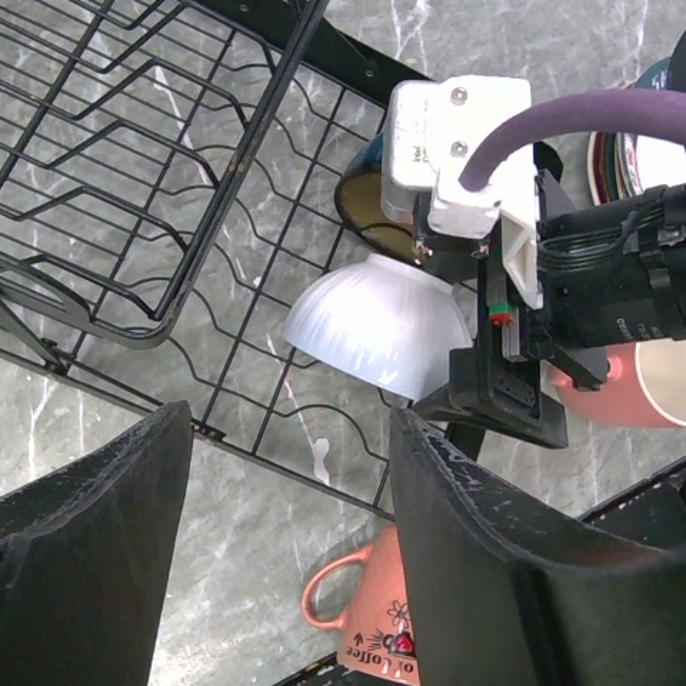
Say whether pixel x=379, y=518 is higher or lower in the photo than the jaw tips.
Lower

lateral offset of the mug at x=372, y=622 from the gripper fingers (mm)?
41 millimetres right

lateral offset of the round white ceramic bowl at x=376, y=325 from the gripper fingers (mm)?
37 millimetres right

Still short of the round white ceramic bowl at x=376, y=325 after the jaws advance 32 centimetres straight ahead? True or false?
False

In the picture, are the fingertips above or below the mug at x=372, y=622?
Above

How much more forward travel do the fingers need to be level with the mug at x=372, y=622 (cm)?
Roughly 2.4 centimetres

